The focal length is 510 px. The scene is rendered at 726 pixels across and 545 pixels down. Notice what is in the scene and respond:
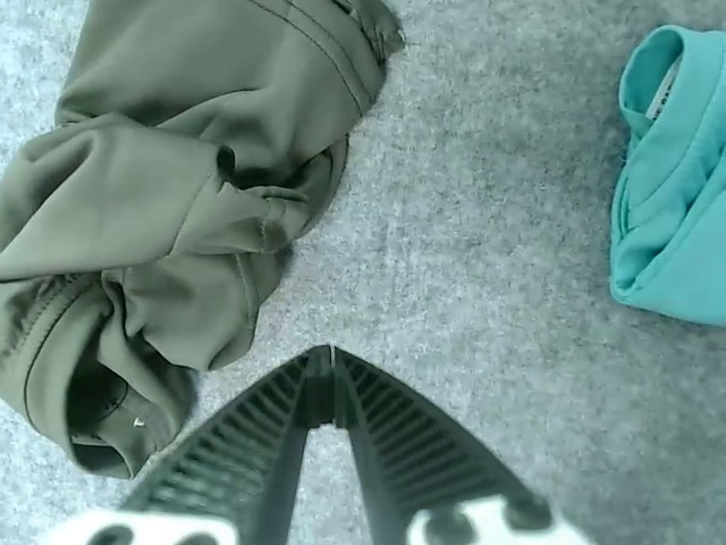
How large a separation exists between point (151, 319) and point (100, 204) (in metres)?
0.048

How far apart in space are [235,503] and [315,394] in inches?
1.61

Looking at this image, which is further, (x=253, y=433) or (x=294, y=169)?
(x=294, y=169)

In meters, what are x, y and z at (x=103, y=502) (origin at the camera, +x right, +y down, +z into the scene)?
(-0.108, 0.101, 0.223)

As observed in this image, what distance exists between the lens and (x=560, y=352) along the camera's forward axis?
208 mm

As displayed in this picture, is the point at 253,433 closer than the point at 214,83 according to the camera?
Yes

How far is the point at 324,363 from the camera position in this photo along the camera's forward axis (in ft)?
0.413

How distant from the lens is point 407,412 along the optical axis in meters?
0.107

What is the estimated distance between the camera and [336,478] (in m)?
0.220

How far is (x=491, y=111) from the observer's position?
0.199 m

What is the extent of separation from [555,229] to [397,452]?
0.462ft

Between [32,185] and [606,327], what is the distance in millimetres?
219

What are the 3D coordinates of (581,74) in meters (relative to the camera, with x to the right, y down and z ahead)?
(0.085, -0.073, 0.194)

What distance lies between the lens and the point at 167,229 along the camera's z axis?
0.563 feet

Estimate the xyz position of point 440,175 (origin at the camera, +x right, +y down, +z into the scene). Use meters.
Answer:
(0.035, -0.038, 0.208)

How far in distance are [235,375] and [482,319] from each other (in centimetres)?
10.7

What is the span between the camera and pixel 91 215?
17.2 centimetres

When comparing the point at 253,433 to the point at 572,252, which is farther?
the point at 572,252

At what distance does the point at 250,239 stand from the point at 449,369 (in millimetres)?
98

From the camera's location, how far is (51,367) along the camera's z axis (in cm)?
18.5

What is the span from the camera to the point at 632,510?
0.217 m
